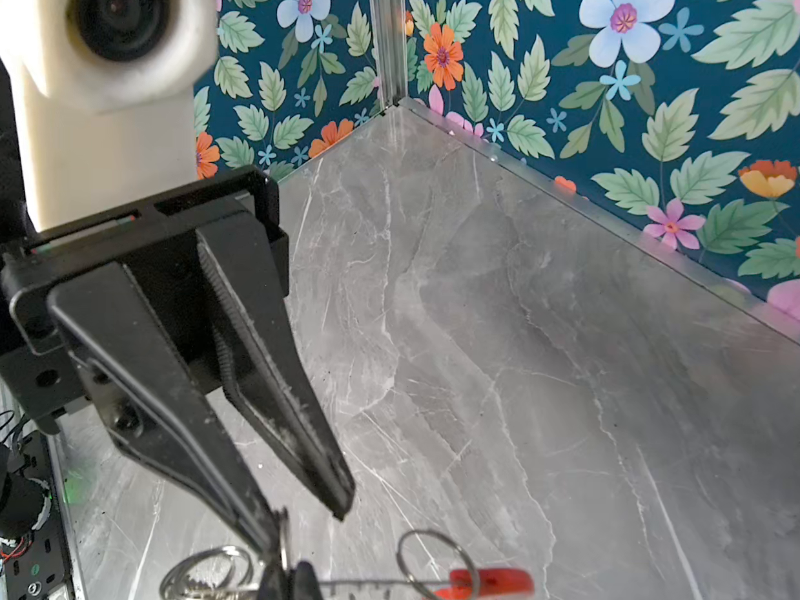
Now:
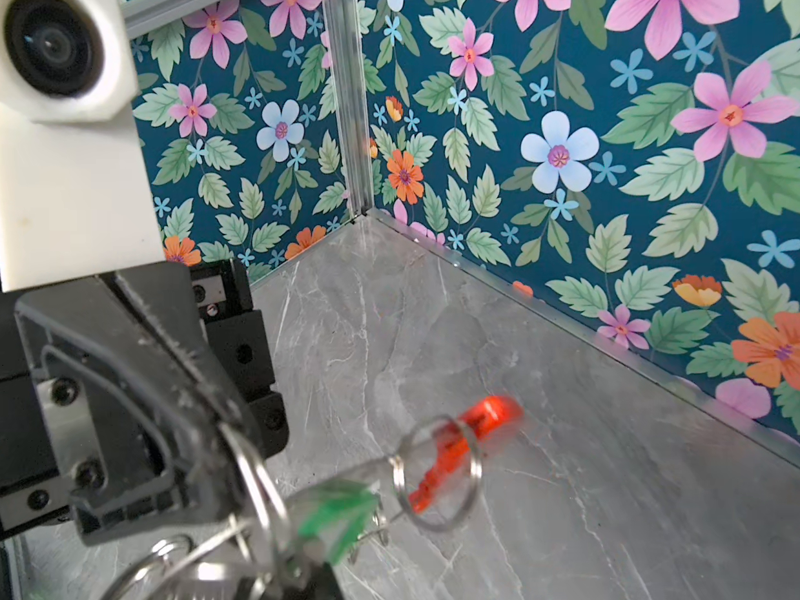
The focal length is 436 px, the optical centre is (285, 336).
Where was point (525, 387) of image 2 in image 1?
[554, 289]
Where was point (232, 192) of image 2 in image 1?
[250, 79]
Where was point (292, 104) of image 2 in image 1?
out of view
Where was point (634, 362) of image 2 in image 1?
[680, 263]
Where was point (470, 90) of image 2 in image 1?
out of view
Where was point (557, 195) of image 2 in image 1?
[616, 69]
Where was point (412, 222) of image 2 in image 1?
[448, 112]
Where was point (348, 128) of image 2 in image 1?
[381, 0]
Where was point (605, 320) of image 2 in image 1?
[654, 217]
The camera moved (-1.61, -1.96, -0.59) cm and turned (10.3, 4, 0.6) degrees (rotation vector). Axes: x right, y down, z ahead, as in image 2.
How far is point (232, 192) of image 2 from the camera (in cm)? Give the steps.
Same point in image 1: (250, 79)
Lens distortion: small, but non-square pixels can throw off triangulation
Depth by eye ≈ 72.3 cm
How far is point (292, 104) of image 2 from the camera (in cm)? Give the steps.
Same point in image 1: out of view, so can't triangulate
Depth by eye ≈ 70.0 cm
